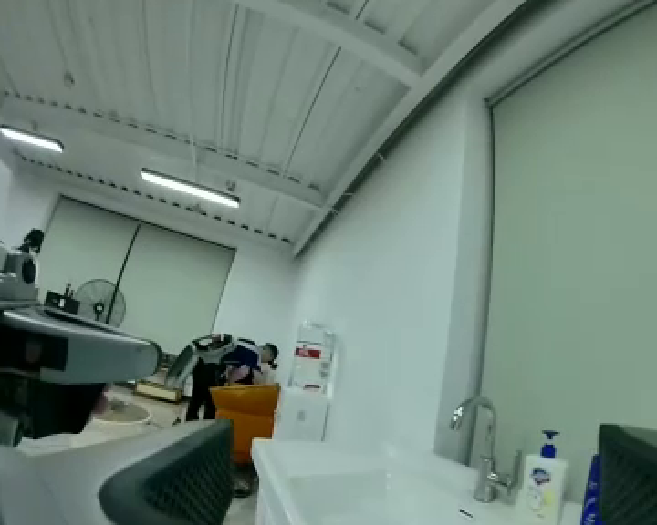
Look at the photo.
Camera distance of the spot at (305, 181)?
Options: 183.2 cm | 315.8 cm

315.8 cm

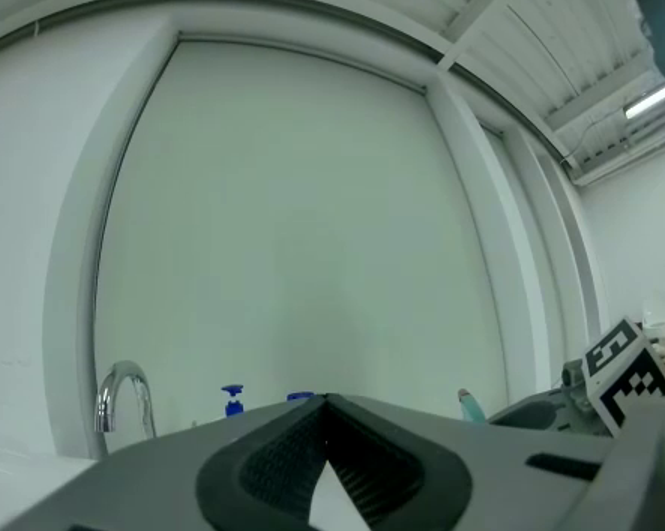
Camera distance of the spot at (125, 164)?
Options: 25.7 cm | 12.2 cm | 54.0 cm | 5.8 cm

54.0 cm

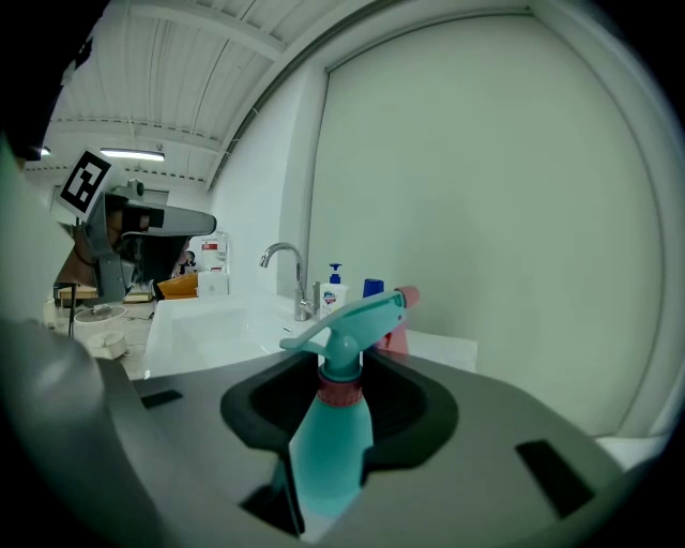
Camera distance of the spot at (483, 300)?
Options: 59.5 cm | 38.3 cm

38.3 cm

